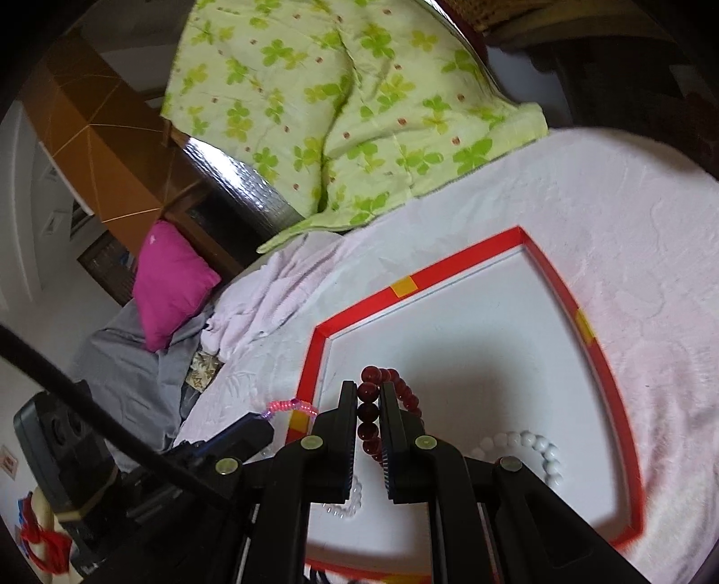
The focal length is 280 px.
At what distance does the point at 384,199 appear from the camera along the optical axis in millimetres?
559

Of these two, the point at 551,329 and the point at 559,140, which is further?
the point at 559,140

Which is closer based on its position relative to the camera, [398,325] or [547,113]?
[398,325]

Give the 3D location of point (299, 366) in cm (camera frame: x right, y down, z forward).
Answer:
(-8.9, 6.9, 37.2)

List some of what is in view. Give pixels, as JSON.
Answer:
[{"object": "dark red round-bead bracelet", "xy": [369, 411]}, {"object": "white bead bracelet", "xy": [545, 452]}]

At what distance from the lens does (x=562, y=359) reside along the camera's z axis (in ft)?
0.510

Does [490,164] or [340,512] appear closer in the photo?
[340,512]

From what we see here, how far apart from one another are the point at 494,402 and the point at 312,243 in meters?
0.516

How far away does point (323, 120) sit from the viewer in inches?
24.19

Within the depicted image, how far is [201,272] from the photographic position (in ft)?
2.396

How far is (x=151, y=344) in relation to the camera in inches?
27.93

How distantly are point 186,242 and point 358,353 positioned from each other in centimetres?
79.3

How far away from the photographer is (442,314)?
25.6 cm

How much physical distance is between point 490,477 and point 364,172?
2.343ft

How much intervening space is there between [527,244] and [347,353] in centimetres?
22.4

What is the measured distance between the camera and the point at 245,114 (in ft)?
2.086

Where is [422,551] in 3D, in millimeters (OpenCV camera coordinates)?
(38, 155, 130)

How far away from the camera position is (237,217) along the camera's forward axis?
970mm
